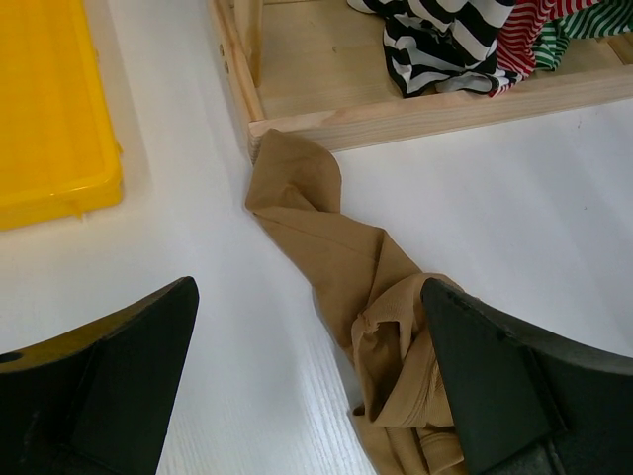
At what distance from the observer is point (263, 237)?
0.367m

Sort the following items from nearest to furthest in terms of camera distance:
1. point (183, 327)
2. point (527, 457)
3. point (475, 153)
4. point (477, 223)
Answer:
point (527, 457)
point (183, 327)
point (477, 223)
point (475, 153)

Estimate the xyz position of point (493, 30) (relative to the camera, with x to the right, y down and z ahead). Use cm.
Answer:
(15.1, -18.2, 32.9)

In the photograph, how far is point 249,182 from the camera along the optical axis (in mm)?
387

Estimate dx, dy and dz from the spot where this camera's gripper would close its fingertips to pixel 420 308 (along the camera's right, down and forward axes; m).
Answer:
(0.088, 0.037, 0.172)

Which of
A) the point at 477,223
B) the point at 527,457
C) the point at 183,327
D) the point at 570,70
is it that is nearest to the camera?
the point at 527,457

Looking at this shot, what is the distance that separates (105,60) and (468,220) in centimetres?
42.9

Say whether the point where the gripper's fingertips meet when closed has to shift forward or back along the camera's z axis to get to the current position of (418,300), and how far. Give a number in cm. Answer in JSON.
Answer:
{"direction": "forward", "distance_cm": 16.9}

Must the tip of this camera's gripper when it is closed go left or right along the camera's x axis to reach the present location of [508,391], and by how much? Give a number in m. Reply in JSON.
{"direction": "right", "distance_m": 0.045}

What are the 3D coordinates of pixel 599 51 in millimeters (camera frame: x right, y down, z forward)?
(402, -270, 544)

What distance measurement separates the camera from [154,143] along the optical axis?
1.269ft

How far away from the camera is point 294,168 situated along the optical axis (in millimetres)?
371

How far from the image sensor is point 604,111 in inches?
20.13

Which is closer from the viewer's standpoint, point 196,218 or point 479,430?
point 479,430

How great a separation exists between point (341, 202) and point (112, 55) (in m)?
0.299

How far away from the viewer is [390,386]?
30.3 centimetres

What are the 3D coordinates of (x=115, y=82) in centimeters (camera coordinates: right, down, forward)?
(-21.6, -16.9, 40.6)

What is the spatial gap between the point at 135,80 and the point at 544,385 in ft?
1.511

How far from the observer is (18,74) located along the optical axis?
388mm

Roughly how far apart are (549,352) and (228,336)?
0.287 m

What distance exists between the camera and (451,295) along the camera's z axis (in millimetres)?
124

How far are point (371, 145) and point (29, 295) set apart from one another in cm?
35.3

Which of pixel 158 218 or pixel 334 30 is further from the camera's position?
pixel 334 30

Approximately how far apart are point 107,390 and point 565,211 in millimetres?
489

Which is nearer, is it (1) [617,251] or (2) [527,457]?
(2) [527,457]

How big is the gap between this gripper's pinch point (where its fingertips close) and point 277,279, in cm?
20.9

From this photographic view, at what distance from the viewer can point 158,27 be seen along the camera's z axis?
443 millimetres
